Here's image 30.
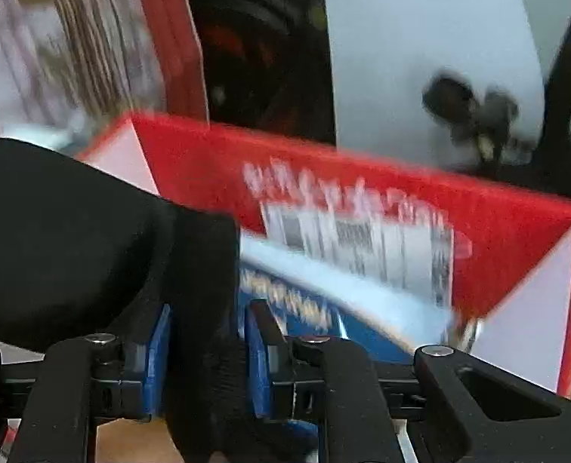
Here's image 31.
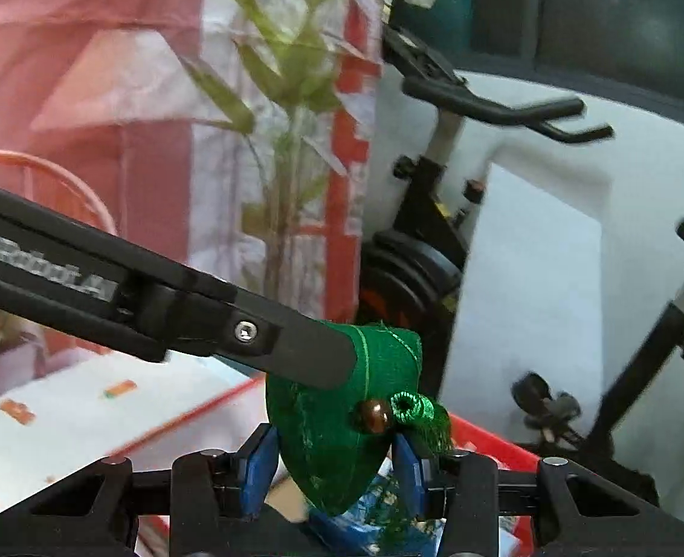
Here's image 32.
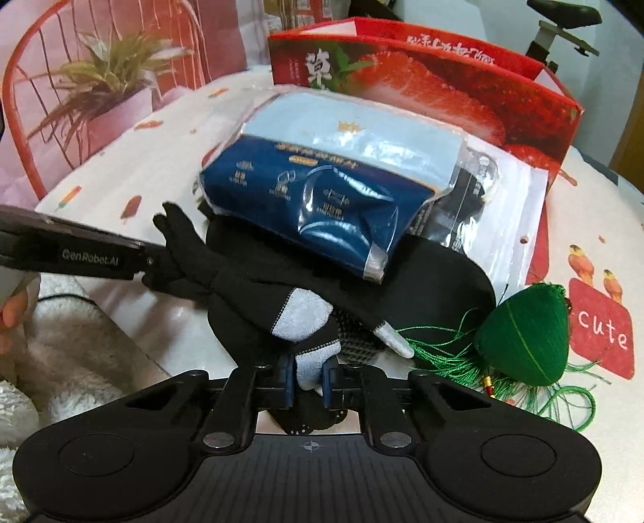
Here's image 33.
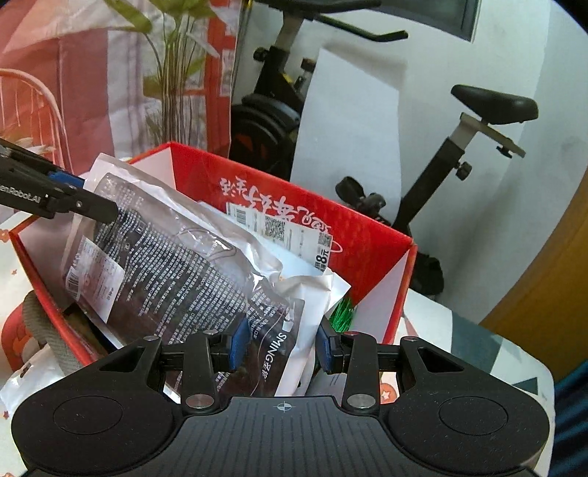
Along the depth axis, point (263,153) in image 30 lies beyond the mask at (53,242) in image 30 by 17.4 centimetres.
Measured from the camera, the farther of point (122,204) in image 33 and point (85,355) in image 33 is point (122,204) in image 33.
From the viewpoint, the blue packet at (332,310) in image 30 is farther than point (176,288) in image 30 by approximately 15.6 centimetres.
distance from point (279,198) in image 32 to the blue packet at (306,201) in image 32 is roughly 1.6 centimetres
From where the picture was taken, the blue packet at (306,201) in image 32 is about 16.9 centimetres away.
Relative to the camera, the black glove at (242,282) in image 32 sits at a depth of 17.0 centimetres.
